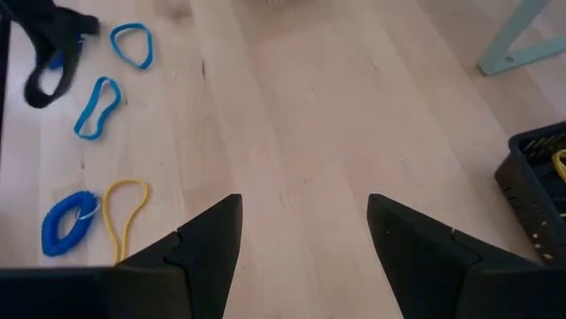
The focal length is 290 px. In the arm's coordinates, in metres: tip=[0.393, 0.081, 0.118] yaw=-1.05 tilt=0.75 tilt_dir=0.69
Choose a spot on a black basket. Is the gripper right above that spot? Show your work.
Black basket: at (531, 184)
Spot straight below the gripper: (319, 241)
Gap right in the image ≈ 0.137 m
Gap up in the image ≈ 0.028 m
Image right, in the arm's axes = (cos(yaw), sin(yaw)) = (cos(-1.05), sin(-1.05)) = (0.498, -0.867)
Image up, in the arm's axes = (-sin(yaw), cos(yaw)) = (0.867, 0.498)
Move = gap right × image right + gap up × image up = 0.137 × (0.498, -0.867) + 0.028 × (0.867, 0.498) = (0.093, -0.105) m
New position = tip + move = (0.393, 0.081) + (0.093, -0.105) = (0.486, -0.024) m
Distance to move = √(0.093² + (-0.105)²) = 0.140 m
Lined up (within 0.02 m)? 0.140 ≥ 0.02, so no
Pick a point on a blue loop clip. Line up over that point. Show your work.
Blue loop clip: at (136, 26)
Spot straight below the gripper: (319, 241)
Gap right in the image ≈ -0.204 m
Gap up in the image ≈ 0.244 m
Image right, in the arm's axes = (cos(yaw), sin(yaw)) = (cos(-1.05), sin(-1.05)) = (0.498, -0.867)
Image up, in the arm's axes = (-sin(yaw), cos(yaw)) = (0.867, 0.498)
Move = gap right × image right + gap up × image up = -0.204 × (0.498, -0.867) + 0.244 × (0.867, 0.498) = (0.110, 0.298) m
New position = tip + move = (0.393, 0.081) + (0.110, 0.298) = (0.503, 0.379) m
Distance to move = √(0.110² + 0.298²) = 0.318 m
Lined up to begin with (within 0.02 m)? 0.318 ≥ 0.02, so no
